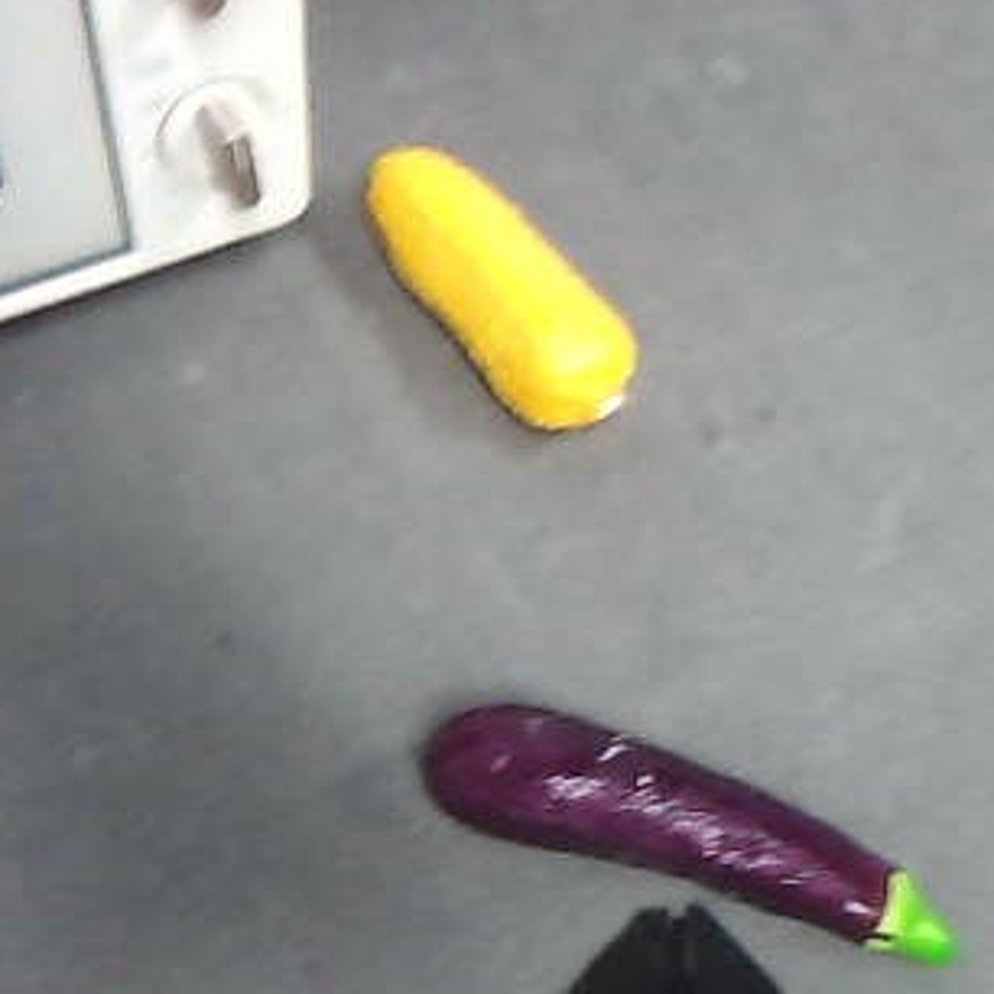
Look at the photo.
width of the yellow corn cob ... 5 cm
length of the eggplant @ (540, 777) ... 16 cm
the eggplant @ (540, 777) aperture needed ... 3 cm
depth reading for the eggplant @ (540, 777) ... 43 cm
